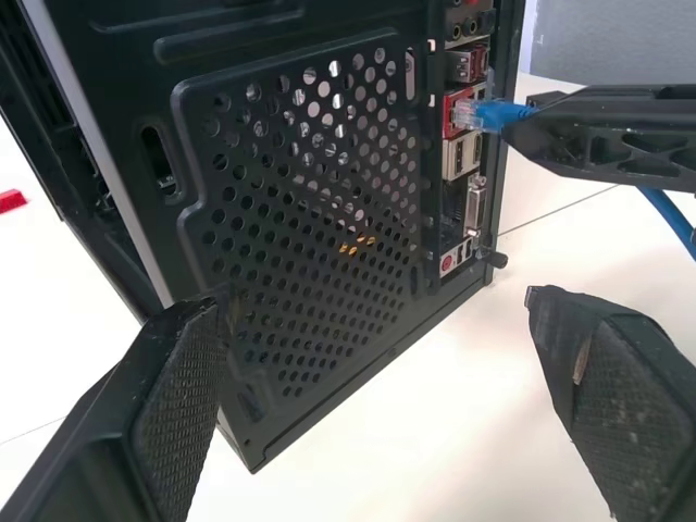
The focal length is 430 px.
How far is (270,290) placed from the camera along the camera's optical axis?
0.160m

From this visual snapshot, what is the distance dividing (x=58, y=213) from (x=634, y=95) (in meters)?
0.479

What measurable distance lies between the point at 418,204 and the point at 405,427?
0.111 meters

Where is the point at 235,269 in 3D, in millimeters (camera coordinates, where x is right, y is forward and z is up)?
(-38, 146, -2)

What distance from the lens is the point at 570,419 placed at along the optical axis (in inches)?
3.20

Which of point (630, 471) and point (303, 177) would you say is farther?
point (303, 177)

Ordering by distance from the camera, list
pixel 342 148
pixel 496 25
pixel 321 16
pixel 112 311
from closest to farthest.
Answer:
pixel 321 16
pixel 342 148
pixel 496 25
pixel 112 311

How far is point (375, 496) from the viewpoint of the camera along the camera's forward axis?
0.188 meters

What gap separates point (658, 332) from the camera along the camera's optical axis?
2.73 inches

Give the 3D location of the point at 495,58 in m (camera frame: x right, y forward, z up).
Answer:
(0.069, 0.198, 0.096)

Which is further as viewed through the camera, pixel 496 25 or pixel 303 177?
pixel 496 25

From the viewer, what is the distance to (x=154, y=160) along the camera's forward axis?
0.396 ft

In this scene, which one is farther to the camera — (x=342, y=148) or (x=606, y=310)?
(x=342, y=148)

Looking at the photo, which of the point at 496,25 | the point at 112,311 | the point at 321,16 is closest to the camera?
the point at 321,16

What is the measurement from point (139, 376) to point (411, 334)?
197 millimetres

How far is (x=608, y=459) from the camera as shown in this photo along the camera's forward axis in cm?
7.1

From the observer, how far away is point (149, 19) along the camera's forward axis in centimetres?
10.2

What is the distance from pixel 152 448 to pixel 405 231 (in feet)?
0.519

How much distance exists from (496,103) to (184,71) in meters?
0.129

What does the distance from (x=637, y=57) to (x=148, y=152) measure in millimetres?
651

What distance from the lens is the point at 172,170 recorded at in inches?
4.76

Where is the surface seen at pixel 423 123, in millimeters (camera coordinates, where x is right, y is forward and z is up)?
(32, 181, 59)

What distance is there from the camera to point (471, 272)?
271mm
